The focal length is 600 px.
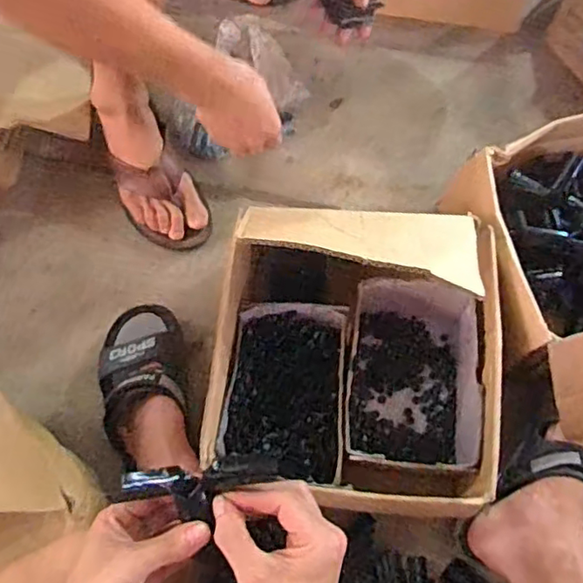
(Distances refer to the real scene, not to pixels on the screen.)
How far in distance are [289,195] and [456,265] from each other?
333 millimetres

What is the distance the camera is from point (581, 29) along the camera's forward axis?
0.902 m

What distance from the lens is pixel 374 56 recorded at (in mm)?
981

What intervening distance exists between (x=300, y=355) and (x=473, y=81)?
55.7 centimetres

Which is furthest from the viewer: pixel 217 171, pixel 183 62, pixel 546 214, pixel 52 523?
pixel 217 171

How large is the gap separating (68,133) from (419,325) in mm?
550

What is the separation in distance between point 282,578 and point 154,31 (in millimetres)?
446

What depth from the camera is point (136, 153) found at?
2.656 feet

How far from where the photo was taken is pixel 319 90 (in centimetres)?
94.9

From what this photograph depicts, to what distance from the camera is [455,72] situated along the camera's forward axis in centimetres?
96.6

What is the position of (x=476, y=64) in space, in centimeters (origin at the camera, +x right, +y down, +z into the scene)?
(30.1, -36.9, 97.1)

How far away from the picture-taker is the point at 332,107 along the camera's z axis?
938mm

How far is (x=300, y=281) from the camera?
0.754 metres

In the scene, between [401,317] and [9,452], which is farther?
[401,317]

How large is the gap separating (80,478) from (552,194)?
0.666 meters

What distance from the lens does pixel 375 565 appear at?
66.6cm

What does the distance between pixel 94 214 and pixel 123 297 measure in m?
0.142

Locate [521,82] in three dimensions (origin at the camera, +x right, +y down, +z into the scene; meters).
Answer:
(0.367, -0.334, 0.957)

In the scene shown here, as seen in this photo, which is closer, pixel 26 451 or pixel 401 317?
pixel 26 451

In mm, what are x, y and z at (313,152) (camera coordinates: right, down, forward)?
(34, -210, 903)

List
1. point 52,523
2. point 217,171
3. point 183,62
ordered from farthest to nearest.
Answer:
point 217,171
point 52,523
point 183,62

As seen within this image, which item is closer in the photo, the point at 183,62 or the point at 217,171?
the point at 183,62

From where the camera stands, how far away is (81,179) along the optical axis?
905 millimetres
